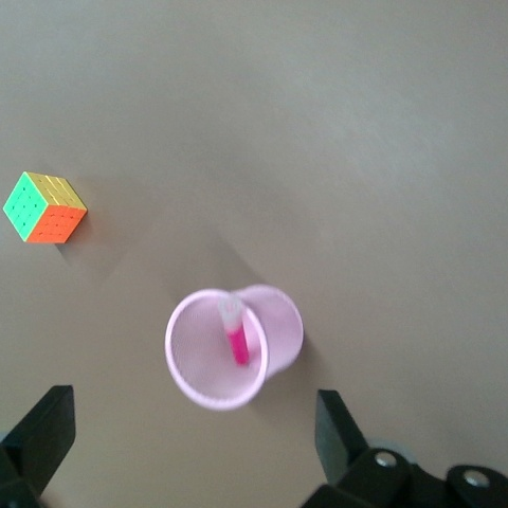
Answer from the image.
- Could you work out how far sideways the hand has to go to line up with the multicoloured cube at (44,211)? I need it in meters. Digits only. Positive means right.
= -0.187
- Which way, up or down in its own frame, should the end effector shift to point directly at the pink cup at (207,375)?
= down
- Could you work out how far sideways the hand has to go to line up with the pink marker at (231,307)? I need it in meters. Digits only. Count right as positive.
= 0.018
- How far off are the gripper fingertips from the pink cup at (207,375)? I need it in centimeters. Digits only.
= 19.1
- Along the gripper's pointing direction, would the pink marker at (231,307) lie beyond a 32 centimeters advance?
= No
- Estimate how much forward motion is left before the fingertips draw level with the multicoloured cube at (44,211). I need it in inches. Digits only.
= 11.9
